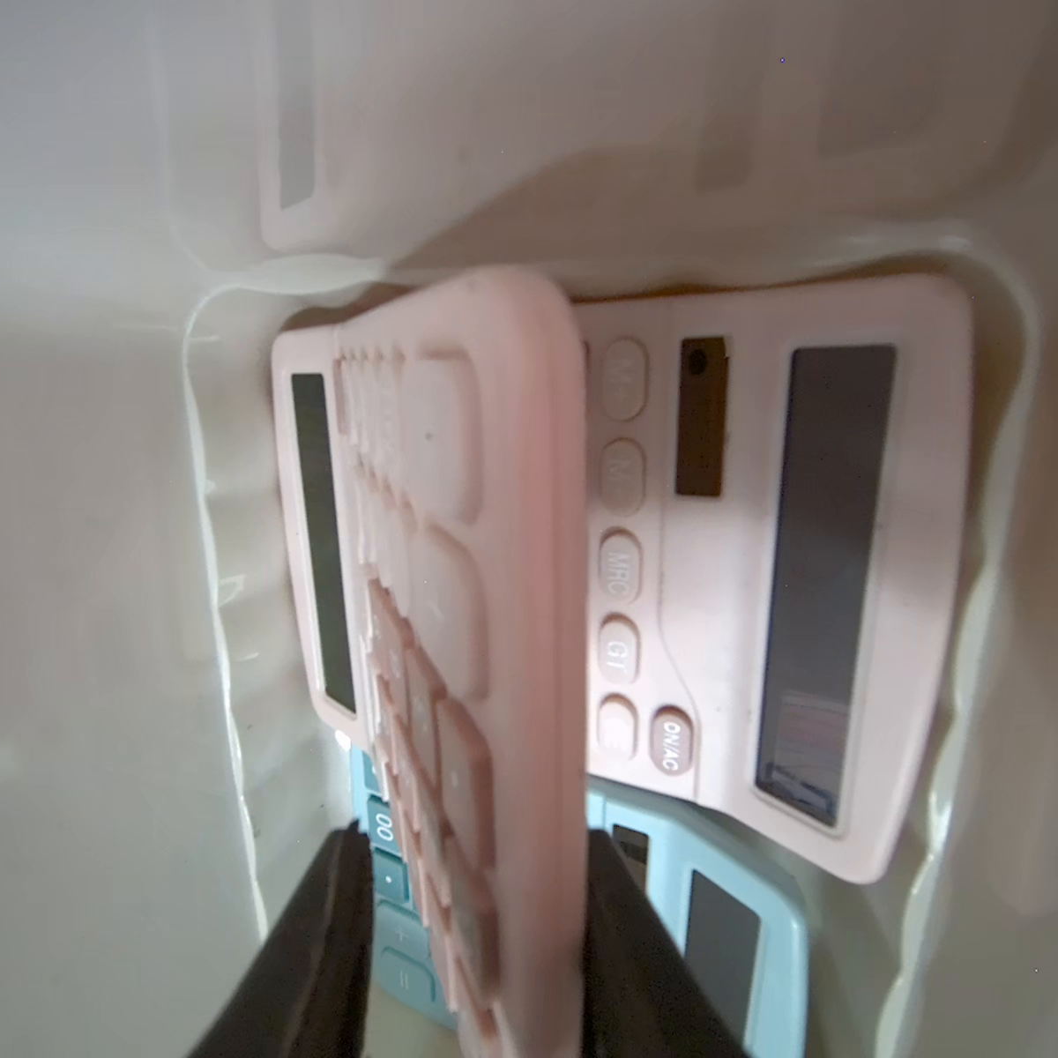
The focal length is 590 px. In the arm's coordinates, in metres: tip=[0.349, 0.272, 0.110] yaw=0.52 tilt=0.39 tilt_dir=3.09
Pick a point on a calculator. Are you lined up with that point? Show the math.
Calculator: pixel (514, 549)
Going straight down, the gripper lands at: (482, 866)
Offset right in the image ~ 0.008 m
Offset up in the image ~ 0.054 m
Image right, in the arm's axes = (cos(yaw), sin(yaw)) = (cos(0.52), sin(0.52)) = (0.868, 0.497)
Image up, in the arm's axes = (-sin(yaw), cos(yaw)) = (-0.497, 0.868)
Move = offset right * image right + offset up * image up = 0.008 * (0.868, 0.497) + 0.054 * (-0.497, 0.868) = (-0.020, 0.051) m
Goal = tip + move = (0.349, 0.272) + (-0.020, 0.051) = (0.329, 0.323) m
Distance to move = sqrt((-0.020)**2 + 0.051**2) = 0.055 m
Lined up (within 0.02 m)? 0.055 >= 0.02, so no
